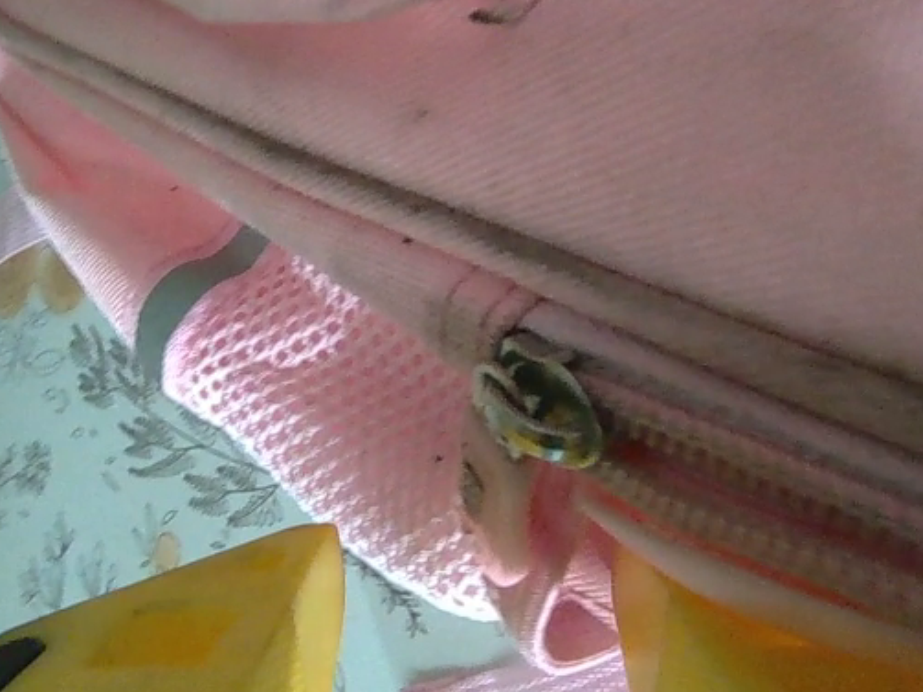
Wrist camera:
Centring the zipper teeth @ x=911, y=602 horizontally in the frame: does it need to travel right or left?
Left
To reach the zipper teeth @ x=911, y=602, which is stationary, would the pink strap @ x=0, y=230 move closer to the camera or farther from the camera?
Closer
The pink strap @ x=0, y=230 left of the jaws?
Yep
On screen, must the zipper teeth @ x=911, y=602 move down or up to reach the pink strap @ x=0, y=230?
Up
